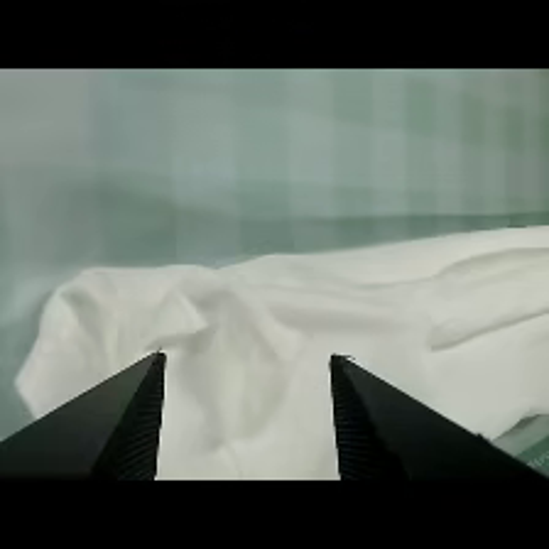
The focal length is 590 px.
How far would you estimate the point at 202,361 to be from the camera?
0.937 feet

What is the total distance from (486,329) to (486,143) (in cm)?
15.1

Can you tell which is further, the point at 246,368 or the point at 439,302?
the point at 439,302

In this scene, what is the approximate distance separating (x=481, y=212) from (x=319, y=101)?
20.2cm

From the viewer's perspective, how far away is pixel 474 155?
46.3 centimetres

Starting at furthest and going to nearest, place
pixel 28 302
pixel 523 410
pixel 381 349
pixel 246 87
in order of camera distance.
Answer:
1. pixel 523 410
2. pixel 381 349
3. pixel 246 87
4. pixel 28 302

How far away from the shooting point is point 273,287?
316mm

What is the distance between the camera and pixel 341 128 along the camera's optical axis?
353mm

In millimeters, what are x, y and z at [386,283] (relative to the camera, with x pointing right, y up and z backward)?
(85, 0, -384)

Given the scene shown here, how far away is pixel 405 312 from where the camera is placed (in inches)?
15.71

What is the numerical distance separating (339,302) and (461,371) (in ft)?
0.515

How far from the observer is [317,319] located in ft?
1.119

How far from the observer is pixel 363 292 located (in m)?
0.369

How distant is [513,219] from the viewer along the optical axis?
0.511 m

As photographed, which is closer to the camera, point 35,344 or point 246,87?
point 35,344

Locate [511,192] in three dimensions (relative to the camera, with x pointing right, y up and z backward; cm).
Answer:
(22.0, 7.9, -50.8)

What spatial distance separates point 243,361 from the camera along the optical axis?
304mm

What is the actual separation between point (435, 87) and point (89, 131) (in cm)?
27.8

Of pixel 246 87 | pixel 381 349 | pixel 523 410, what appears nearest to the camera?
pixel 246 87

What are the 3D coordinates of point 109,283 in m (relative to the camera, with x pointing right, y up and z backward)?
(-0.062, 0.000, -0.250)

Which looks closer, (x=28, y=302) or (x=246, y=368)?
(x=28, y=302)

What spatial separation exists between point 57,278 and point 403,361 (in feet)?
0.812

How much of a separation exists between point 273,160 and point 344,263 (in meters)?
0.081
